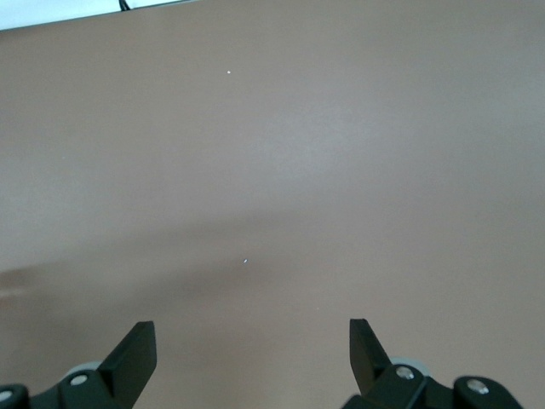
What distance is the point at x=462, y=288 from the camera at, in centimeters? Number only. 63.3
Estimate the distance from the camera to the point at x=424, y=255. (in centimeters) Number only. 62.9
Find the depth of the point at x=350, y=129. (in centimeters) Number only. 60.8
